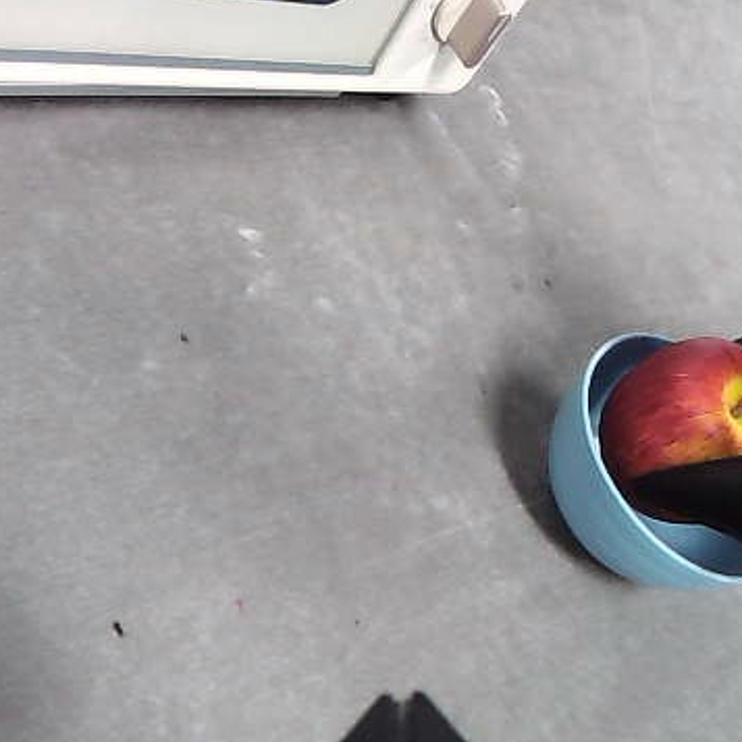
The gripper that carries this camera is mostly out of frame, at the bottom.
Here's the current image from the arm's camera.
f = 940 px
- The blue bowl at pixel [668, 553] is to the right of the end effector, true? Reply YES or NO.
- YES
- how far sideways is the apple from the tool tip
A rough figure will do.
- Right: 5 in
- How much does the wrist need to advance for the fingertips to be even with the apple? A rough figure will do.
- 10 in
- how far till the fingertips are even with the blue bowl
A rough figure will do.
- 9 in
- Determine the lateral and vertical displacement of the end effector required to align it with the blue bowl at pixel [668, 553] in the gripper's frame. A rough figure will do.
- Right: 4 in, down: 3 in
